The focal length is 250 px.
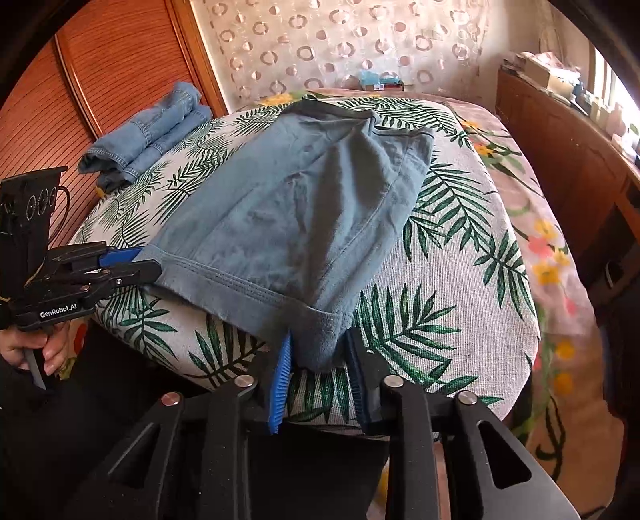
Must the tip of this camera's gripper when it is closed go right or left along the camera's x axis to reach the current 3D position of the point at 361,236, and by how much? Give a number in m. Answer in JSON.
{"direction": "right", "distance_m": 0.026}

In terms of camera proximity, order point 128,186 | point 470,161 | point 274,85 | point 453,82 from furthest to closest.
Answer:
point 274,85
point 453,82
point 128,186
point 470,161

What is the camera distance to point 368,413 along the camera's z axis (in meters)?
0.067

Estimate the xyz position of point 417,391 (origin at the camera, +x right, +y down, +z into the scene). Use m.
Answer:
(0.033, 0.039, 0.070)

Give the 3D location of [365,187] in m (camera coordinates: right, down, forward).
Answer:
(0.037, -0.067, 0.182)

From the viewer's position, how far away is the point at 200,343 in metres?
0.144

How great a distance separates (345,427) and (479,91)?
2263mm

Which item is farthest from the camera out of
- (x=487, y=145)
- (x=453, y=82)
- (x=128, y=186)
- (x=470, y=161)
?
(x=453, y=82)

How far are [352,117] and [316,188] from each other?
146mm

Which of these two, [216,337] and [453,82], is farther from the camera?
[453,82]

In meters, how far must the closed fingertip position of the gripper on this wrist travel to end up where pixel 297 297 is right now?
0.028

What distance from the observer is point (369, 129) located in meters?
0.231

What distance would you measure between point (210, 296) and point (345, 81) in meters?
2.135

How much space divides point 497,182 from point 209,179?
2.464 ft

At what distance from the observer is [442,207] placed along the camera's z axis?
177 mm

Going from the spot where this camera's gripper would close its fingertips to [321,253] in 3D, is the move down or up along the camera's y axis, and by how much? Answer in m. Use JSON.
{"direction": "up", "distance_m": 0.048}

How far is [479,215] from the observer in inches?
6.55

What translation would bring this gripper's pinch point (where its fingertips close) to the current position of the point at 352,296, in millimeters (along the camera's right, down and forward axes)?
(17, -24, 1)

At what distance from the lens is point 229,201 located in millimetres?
208

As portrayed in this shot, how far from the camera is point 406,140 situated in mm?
226

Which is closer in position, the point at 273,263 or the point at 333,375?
the point at 333,375

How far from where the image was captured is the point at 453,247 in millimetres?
154

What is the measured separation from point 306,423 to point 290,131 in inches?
11.84

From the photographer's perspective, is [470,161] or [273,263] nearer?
[273,263]

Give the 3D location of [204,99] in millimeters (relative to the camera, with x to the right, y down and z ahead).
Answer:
(-650, -999, 1050)

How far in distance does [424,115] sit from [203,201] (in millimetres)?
332

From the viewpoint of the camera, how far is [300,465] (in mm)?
131
